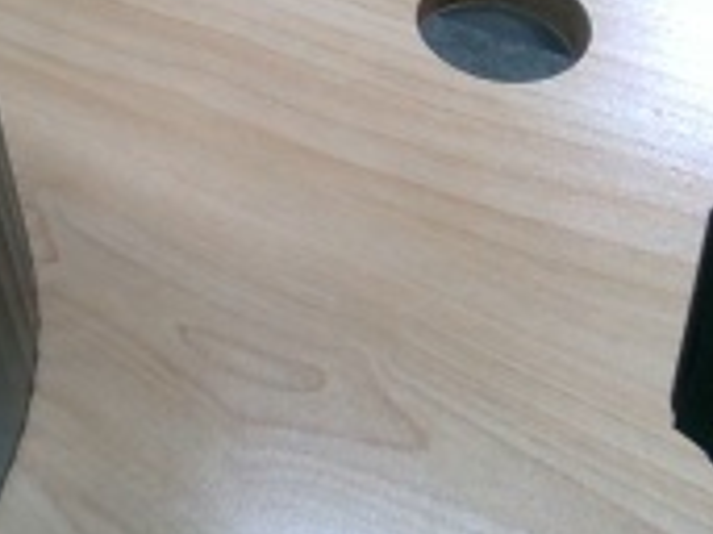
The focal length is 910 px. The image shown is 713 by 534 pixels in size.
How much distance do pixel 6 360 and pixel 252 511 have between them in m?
0.062

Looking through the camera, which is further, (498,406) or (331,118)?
(331,118)

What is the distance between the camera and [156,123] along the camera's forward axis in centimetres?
24.8

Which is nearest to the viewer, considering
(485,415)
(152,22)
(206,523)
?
(206,523)

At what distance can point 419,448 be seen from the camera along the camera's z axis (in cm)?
21.0

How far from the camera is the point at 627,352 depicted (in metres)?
0.228

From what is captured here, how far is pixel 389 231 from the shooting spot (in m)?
0.238

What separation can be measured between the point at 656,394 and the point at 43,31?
193 mm

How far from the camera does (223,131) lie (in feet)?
0.817

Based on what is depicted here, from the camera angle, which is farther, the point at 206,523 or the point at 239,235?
the point at 239,235

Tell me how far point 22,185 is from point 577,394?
14.6 cm

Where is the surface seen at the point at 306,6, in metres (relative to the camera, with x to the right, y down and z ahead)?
(-0.015, -0.080, 0.278)

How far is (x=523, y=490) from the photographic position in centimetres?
20.8

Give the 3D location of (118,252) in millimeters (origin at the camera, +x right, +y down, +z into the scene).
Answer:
(-60, -3, 226)

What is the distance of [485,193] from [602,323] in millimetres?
43

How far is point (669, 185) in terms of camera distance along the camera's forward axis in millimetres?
254

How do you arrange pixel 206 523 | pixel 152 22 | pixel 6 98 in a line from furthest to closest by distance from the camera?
pixel 152 22
pixel 6 98
pixel 206 523

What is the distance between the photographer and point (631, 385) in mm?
224

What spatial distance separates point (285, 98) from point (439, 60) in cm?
4.7

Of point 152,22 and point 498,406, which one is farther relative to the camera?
point 152,22

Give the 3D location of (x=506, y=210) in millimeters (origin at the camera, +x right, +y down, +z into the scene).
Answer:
(37, -15, 246)

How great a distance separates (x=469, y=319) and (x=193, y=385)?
67 mm

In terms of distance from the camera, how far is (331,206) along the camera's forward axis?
0.240 metres
